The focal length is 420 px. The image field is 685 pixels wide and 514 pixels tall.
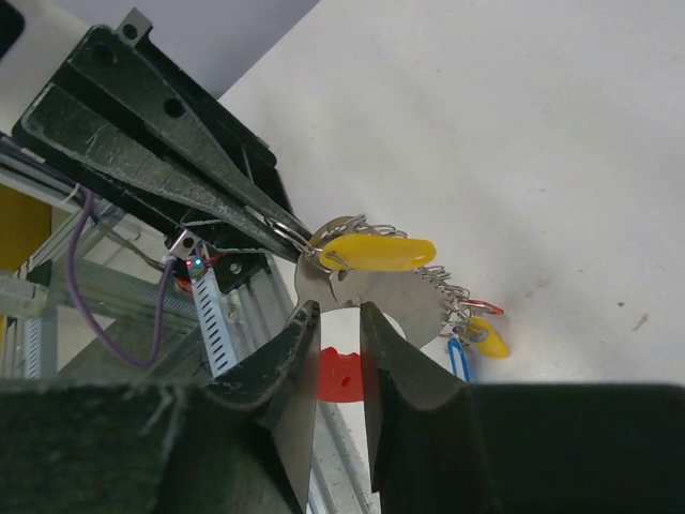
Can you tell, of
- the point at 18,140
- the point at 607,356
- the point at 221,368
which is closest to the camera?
the point at 18,140

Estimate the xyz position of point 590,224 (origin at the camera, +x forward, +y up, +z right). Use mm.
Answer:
(320, 28, 191)

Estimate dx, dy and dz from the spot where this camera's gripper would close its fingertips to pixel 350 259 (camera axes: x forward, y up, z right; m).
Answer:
(0.004, 0.018, 0.004)

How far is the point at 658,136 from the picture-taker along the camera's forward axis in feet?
1.042

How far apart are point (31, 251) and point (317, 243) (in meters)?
3.040

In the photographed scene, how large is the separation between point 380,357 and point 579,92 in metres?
0.377

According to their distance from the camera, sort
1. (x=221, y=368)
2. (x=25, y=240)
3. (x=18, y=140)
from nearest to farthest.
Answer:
(x=18, y=140)
(x=221, y=368)
(x=25, y=240)

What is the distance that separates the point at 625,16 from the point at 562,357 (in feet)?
1.017

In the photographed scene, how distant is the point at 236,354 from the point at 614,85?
0.445 meters

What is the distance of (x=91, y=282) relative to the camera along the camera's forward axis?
34.85 inches

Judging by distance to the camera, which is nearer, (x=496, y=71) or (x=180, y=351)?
(x=496, y=71)

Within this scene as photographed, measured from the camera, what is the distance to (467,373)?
316 mm

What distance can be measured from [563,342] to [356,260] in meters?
0.221

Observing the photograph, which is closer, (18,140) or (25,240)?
(18,140)

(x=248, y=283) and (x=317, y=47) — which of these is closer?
(x=248, y=283)

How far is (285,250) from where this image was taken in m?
0.164

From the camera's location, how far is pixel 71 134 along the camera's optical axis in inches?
6.51

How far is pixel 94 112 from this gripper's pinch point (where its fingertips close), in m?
0.127

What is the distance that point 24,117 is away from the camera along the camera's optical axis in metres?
0.161

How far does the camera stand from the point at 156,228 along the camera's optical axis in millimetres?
220

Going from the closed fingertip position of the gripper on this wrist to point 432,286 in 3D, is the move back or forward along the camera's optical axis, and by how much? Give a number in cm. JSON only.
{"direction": "forward", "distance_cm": 4.9}

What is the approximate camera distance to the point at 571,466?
0.030 metres

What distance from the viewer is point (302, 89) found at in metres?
0.573

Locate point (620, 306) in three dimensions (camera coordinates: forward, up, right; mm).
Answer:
(290, -33, 194)

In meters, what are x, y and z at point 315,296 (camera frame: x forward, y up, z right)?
(0.169, -0.015, -0.012)

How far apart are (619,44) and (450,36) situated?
0.569 feet

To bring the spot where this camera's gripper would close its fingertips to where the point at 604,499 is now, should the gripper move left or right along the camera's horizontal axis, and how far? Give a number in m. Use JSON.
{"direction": "right", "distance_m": 0.020}
